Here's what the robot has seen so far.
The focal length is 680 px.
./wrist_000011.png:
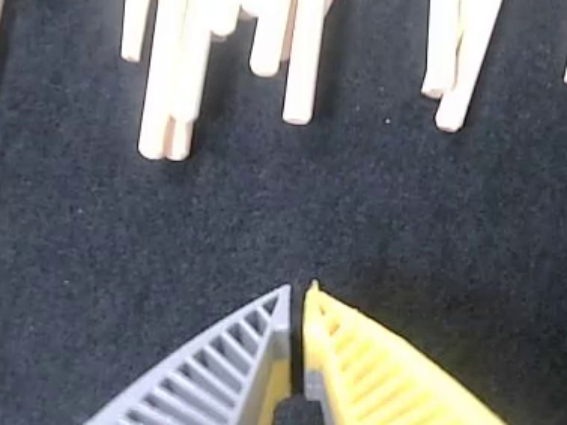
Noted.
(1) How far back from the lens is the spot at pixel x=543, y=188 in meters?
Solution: 0.141 m
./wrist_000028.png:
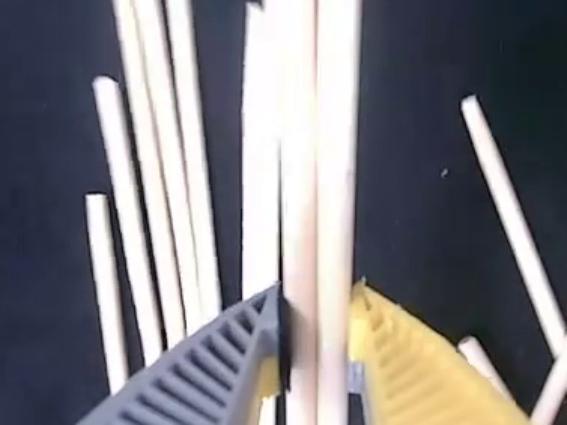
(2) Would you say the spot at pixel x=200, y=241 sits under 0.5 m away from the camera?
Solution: Yep
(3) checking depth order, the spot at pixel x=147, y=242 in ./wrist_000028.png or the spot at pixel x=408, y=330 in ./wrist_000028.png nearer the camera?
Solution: The spot at pixel x=408, y=330 in ./wrist_000028.png
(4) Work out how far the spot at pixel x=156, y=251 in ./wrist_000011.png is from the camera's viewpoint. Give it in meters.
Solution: 0.152 m
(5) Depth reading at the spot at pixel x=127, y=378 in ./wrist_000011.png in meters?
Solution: 0.149 m
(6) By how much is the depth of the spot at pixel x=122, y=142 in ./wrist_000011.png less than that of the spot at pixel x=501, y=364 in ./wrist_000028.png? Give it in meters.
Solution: 0.059 m
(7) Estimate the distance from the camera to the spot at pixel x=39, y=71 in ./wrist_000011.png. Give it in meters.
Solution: 0.160 m
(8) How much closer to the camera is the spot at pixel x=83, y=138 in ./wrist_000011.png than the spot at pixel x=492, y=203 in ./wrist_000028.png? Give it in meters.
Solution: 0.047 m
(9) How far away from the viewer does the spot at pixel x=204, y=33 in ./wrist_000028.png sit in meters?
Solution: 0.204 m
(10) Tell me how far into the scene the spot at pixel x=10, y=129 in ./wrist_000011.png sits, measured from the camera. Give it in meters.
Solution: 0.160 m
